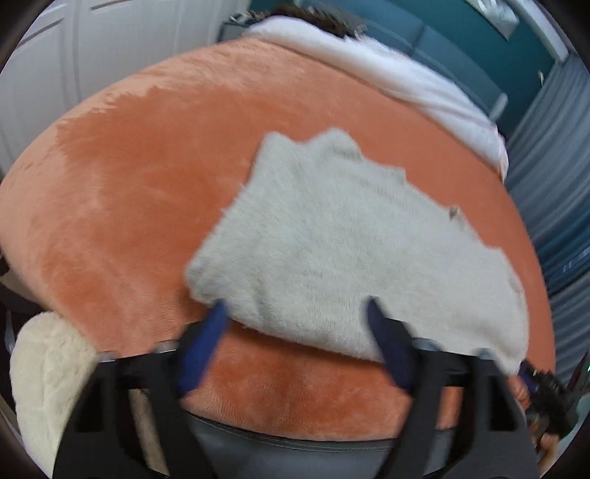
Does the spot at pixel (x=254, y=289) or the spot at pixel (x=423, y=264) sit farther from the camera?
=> The spot at pixel (x=423, y=264)
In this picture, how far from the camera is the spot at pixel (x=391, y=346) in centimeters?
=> 7.9 centimetres
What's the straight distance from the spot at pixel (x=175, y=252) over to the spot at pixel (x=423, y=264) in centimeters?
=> 25.6 centimetres
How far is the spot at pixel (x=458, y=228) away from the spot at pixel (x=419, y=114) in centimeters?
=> 78.6 centimetres
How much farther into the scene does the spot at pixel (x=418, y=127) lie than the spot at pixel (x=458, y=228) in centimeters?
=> 32.1 centimetres
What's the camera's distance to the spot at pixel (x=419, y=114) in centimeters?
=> 80.5 centimetres
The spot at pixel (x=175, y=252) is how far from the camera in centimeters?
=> 15.8 centimetres
